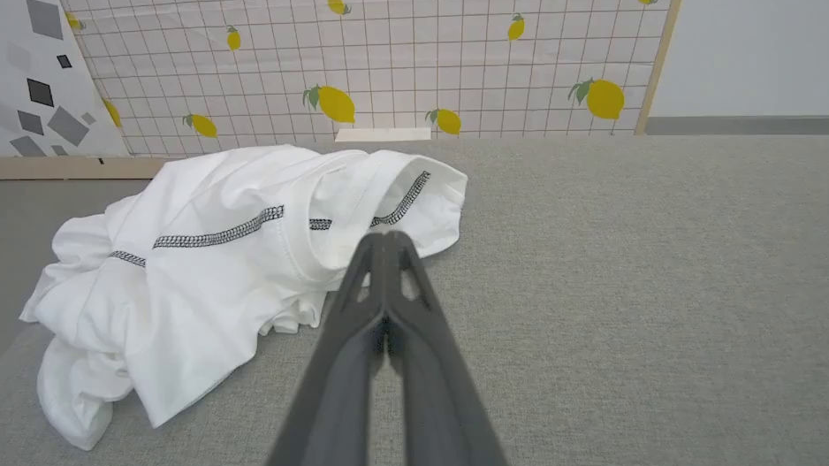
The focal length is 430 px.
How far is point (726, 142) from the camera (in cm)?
43.9
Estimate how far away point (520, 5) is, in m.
0.829
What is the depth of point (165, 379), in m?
0.223
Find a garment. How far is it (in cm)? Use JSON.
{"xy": [208, 263], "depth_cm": 26.8}
